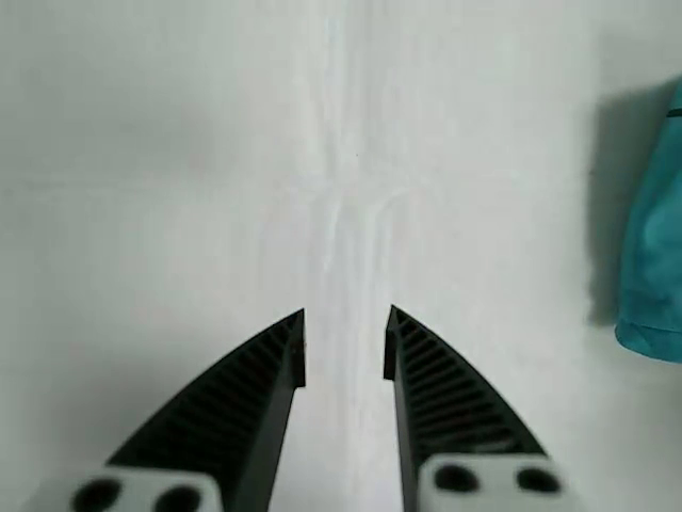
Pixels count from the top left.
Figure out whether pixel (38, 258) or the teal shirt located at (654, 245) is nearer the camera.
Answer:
the teal shirt located at (654, 245)
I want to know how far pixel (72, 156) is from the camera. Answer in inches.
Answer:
I'd say 9.5 inches.
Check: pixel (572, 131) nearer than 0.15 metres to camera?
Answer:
no
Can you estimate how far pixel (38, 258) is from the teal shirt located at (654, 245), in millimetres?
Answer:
Best guess: 296 millimetres.
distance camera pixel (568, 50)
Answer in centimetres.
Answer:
Approximately 21.3 centimetres.
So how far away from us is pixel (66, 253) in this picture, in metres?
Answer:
0.251 metres from the camera.
